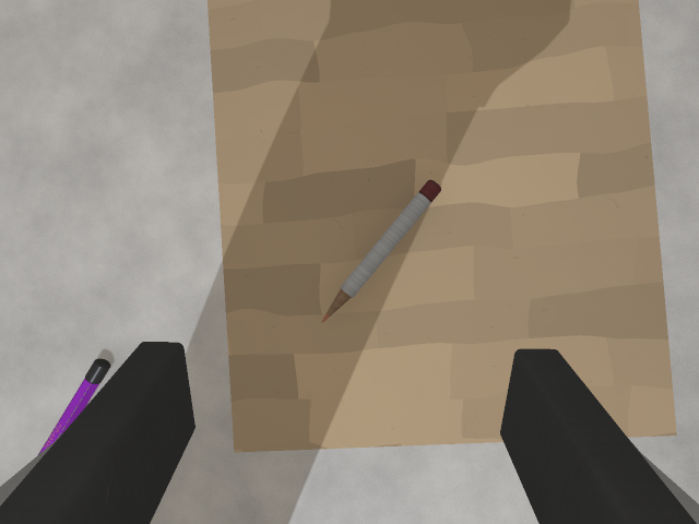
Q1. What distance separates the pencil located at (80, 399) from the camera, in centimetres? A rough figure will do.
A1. 29 cm

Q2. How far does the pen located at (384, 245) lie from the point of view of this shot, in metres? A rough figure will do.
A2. 0.27 m

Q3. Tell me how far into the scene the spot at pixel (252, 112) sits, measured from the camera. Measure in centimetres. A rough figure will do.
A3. 29 cm

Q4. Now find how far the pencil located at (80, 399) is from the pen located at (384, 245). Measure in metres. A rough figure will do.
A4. 0.23 m

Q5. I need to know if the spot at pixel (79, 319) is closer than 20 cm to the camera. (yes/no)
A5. no

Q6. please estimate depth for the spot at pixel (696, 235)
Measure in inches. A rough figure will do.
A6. 11 in

